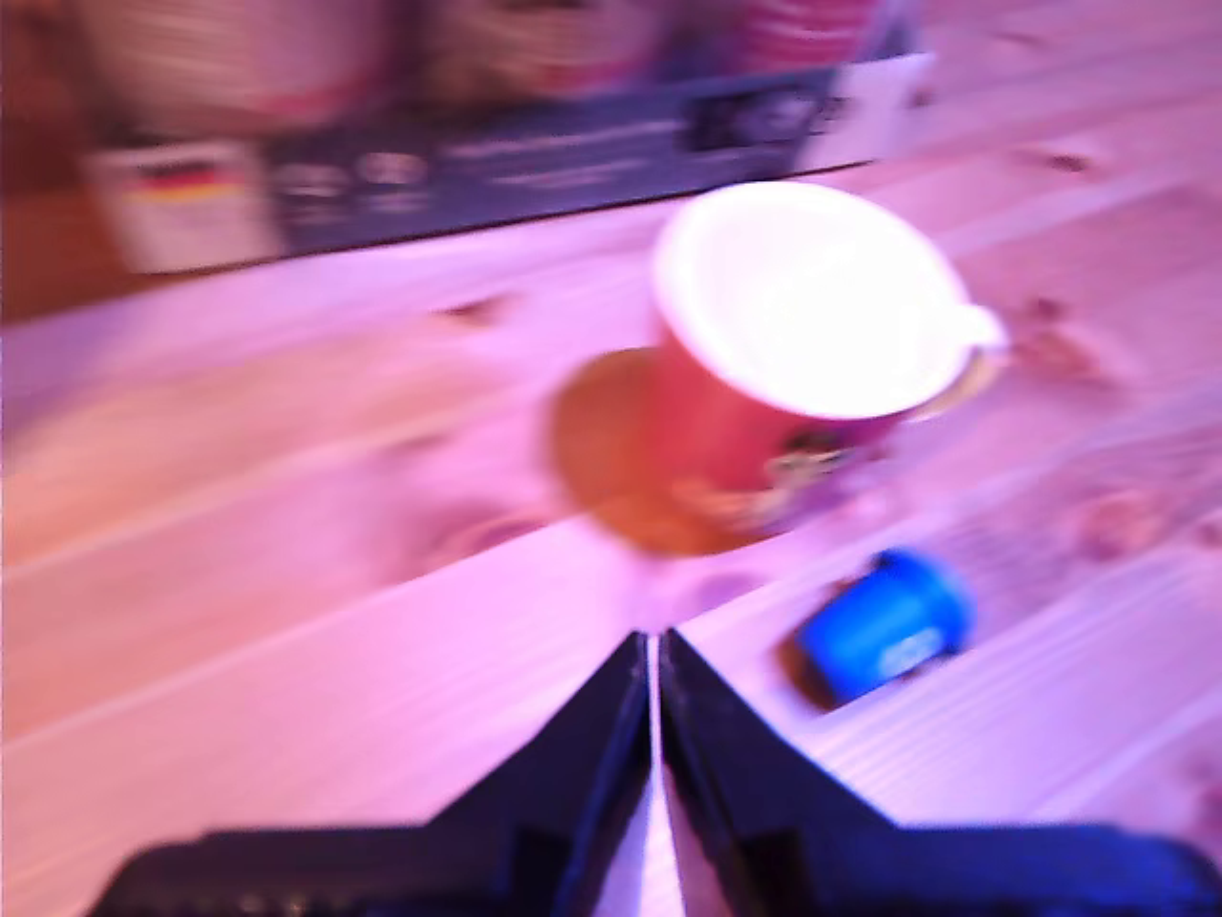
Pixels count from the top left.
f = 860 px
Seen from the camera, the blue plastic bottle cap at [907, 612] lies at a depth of 251 mm.
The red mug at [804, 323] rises 85 mm from the work surface.
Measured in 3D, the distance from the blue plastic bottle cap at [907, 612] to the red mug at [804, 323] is 89 mm.
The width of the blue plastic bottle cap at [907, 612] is 29 mm.
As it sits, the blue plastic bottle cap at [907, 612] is 33 mm tall.
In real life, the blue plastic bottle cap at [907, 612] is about 49 mm long.
